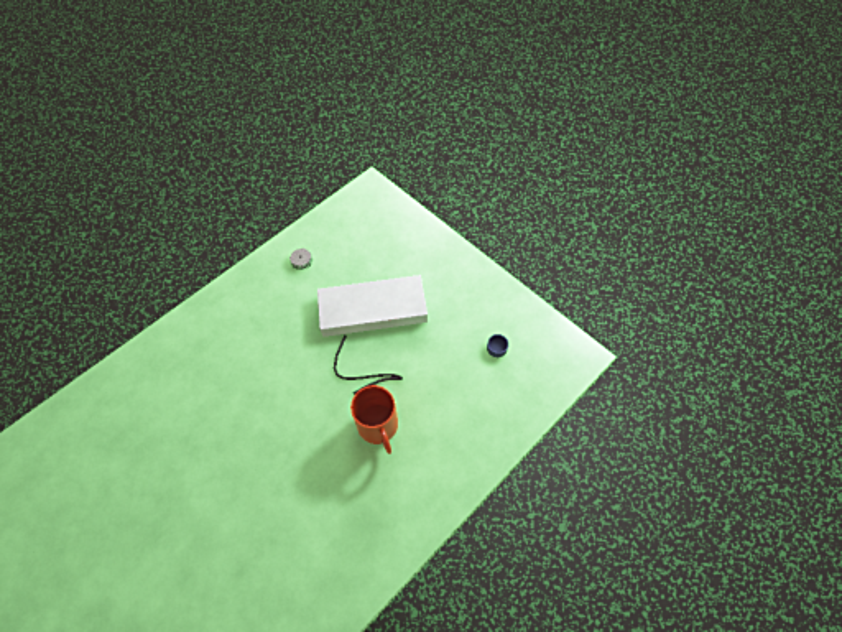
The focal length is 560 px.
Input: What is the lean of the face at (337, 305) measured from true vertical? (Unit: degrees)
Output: 90
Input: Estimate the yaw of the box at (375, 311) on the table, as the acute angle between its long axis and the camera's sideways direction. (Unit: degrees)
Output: 9
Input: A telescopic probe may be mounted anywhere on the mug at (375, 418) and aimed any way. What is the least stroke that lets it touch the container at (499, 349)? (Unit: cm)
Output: 22.4
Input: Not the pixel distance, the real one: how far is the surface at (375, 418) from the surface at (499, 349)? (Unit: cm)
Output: 28.2
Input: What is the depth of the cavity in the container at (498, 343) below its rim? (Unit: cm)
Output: 1.6
